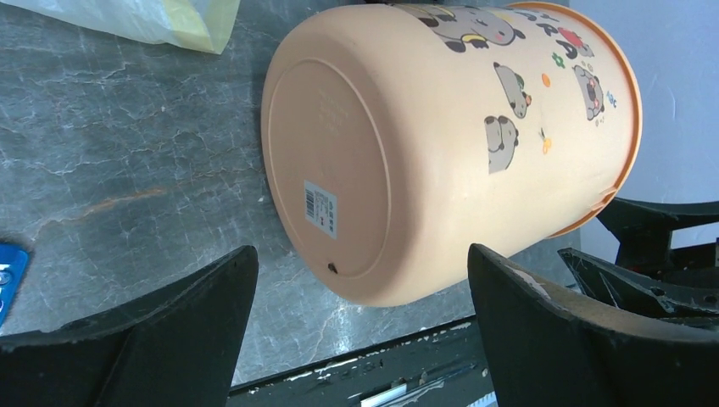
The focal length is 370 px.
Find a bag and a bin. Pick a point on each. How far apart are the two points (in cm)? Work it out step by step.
Bag: at (191, 25), depth ≈ 25.6 cm
Bin: at (453, 114), depth ≈ 18.4 cm
Difference in the image plane ≈ 18.6 cm
Depth difference = 25.6 - 18.4 = 7.2 cm
Straight-line distance = √(difference in the image plane² + depth difference²) = √(18.6² + 7.2²) = 19.9 cm
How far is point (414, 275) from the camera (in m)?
0.202
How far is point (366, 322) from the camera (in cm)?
40.5
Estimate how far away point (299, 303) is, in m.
0.353
